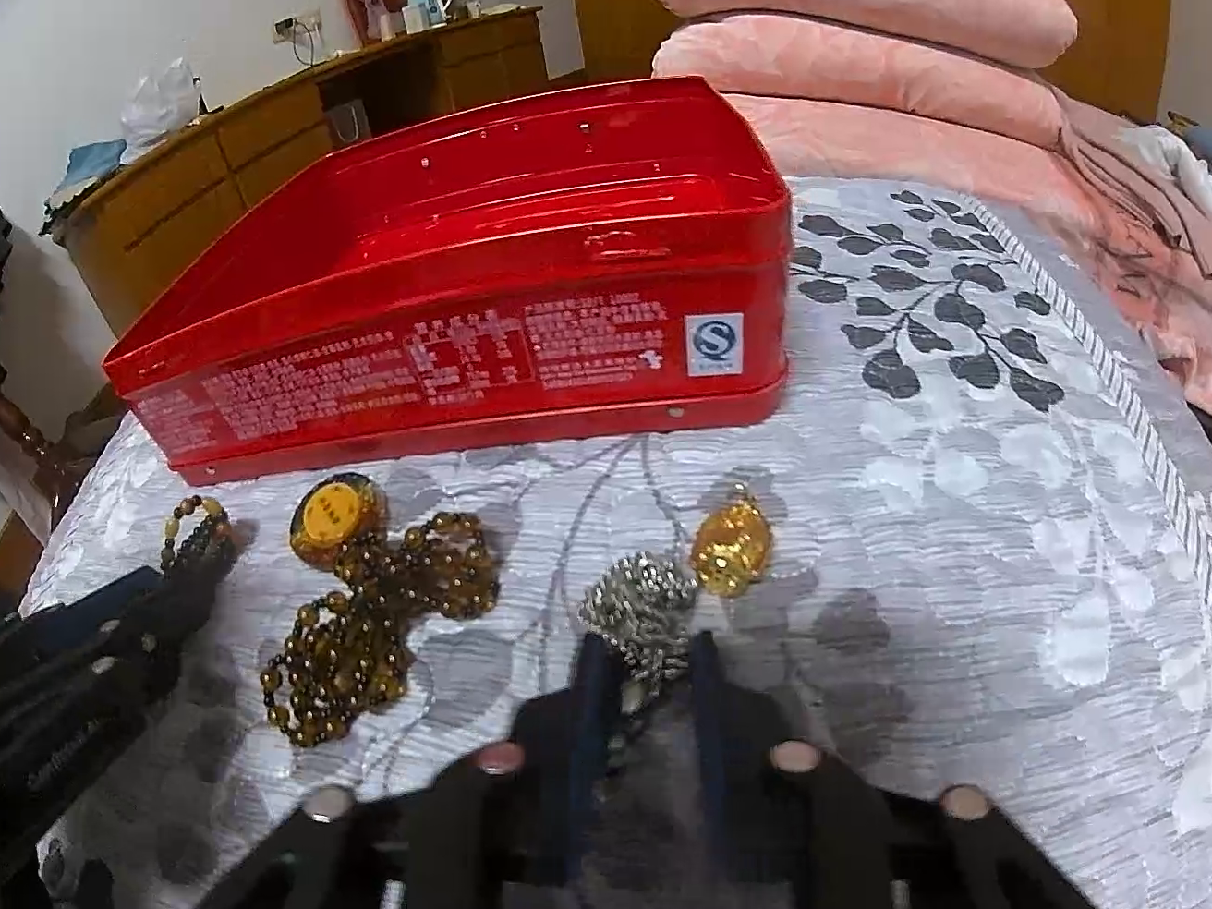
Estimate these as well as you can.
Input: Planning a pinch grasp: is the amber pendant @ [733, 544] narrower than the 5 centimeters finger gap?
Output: yes
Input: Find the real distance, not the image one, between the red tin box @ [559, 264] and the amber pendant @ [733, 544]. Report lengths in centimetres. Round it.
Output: It's about 8 centimeters.
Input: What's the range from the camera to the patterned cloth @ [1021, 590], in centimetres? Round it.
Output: 12 centimeters.
